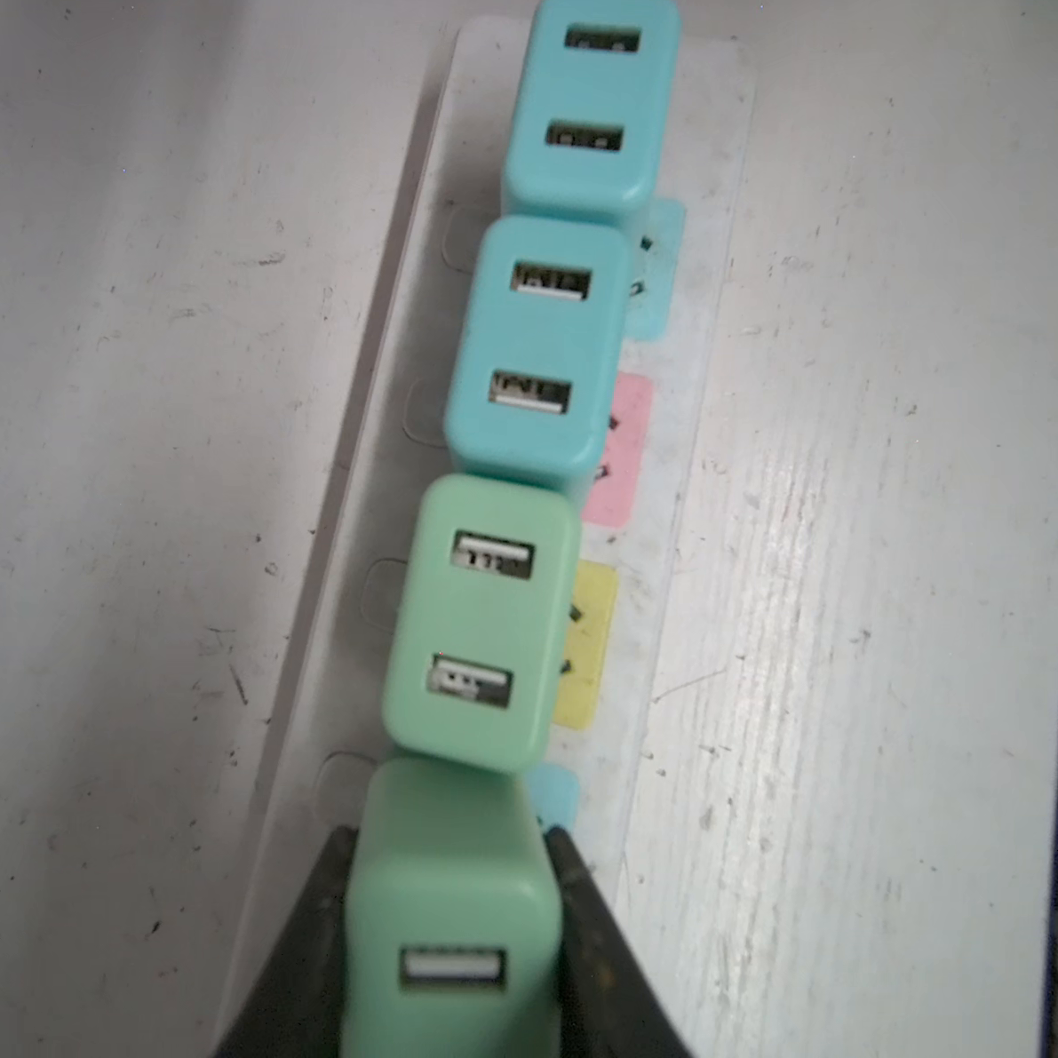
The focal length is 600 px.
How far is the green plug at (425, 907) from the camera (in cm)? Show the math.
Real span: about 2.6 cm
Opposite edges: (346, 906), (561, 910)
Apparent span = sqrt((561 - 346)^2 + (910 - 906)^2) = 215 px
Depth = focal length * real span / apparent span = 600 * 2.6 / 215 = 7.3 cm
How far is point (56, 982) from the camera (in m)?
0.165
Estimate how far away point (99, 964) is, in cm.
16.4
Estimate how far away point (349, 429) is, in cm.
17.7
